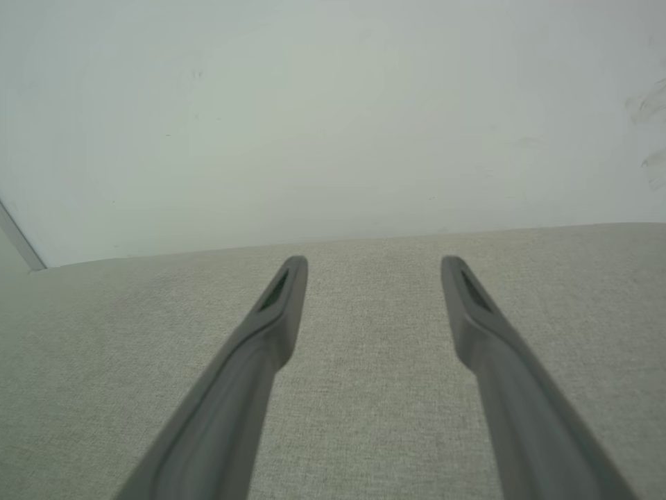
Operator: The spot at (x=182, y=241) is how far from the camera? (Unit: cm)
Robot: 80.2 cm.
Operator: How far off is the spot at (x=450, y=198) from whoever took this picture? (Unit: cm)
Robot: 60.3 cm.
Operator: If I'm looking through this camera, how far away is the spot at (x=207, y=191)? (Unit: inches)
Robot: 28.4 in.
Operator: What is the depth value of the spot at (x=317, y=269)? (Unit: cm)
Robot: 41.7 cm.
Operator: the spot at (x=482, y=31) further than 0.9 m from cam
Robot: No.
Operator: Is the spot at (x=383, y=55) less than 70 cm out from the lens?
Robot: Yes.
